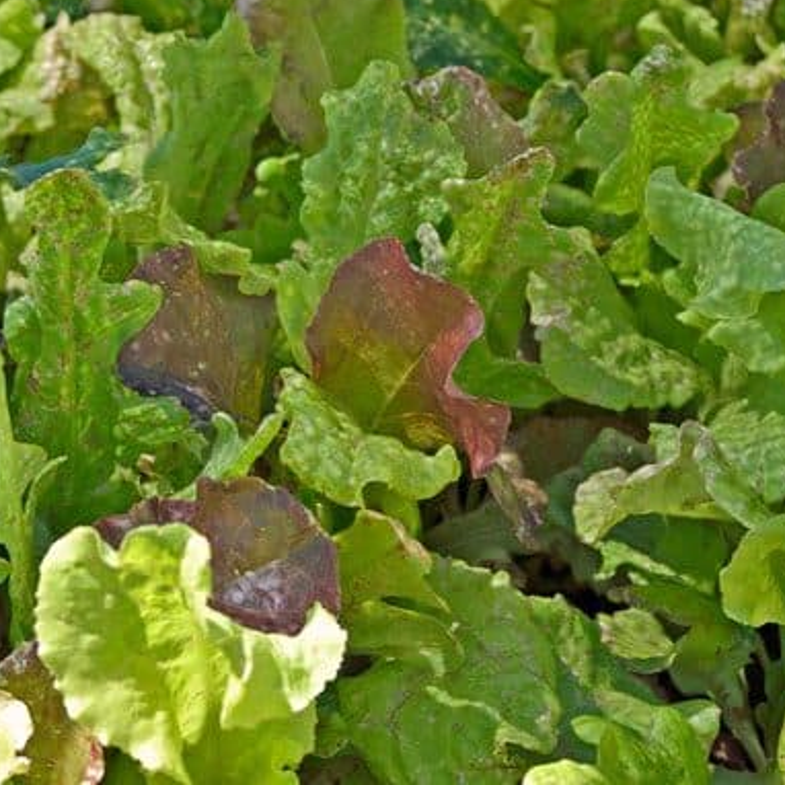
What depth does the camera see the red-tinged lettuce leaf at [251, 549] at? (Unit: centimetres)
Maybe 82.1 centimetres.
